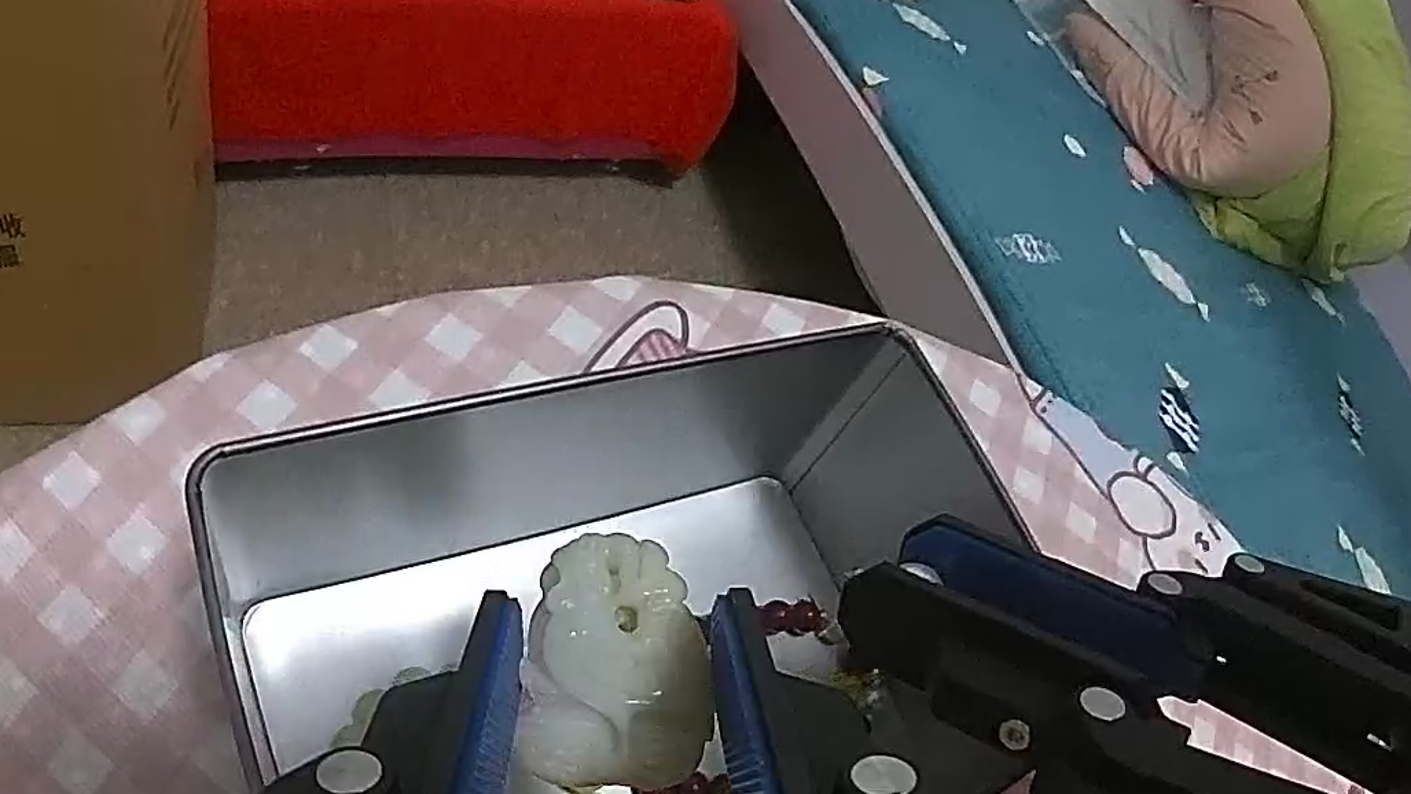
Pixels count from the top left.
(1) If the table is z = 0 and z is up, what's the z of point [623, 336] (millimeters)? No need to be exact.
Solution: Relative to the table, the height of point [623, 336] is 0 mm.
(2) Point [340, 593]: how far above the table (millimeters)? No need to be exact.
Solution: Measured up from the table, point [340, 593] is at 0 mm.
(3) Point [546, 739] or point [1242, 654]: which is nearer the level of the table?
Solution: Of point [546, 739] and point [1242, 654], point [546, 739] is lower.
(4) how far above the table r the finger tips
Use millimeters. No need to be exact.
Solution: The fingertips are 61 mm off the table.
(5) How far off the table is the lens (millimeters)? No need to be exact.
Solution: The camera is 183 mm above the table.
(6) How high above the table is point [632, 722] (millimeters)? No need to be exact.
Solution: Point [632, 722] is 62 mm above the table.
